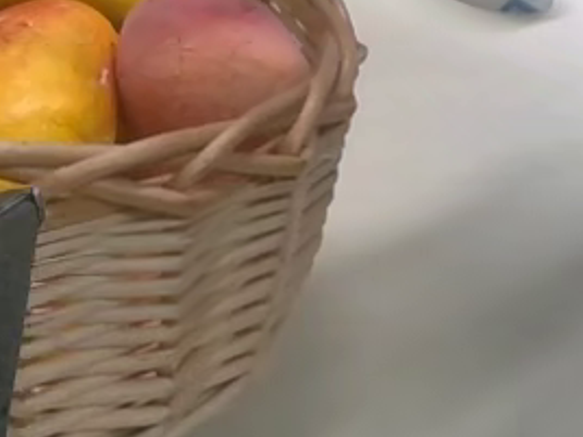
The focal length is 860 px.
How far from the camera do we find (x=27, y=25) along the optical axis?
0.245m

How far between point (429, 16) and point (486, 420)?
1.111 ft

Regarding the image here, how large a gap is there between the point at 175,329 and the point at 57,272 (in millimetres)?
34

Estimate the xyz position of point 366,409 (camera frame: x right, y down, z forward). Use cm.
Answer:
(2.3, 5.8, 26.9)

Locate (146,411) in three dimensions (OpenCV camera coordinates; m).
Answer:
(-0.034, 0.046, 0.204)

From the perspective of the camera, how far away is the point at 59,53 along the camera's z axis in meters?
0.237

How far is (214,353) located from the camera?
8.29 inches

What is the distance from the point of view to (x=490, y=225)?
365 mm

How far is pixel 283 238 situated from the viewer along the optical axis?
0.206 metres

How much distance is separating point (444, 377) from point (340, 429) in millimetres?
45

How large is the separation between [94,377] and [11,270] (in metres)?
0.105

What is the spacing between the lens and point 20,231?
9.3cm

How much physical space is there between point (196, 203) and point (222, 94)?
0.224 ft

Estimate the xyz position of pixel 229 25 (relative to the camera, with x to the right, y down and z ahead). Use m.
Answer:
(-0.018, -0.056, 0.244)

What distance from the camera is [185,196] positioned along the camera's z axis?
16.9 centimetres

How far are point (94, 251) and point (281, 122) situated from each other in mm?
48

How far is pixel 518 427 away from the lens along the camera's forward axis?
0.907ft

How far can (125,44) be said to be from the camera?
0.251 m
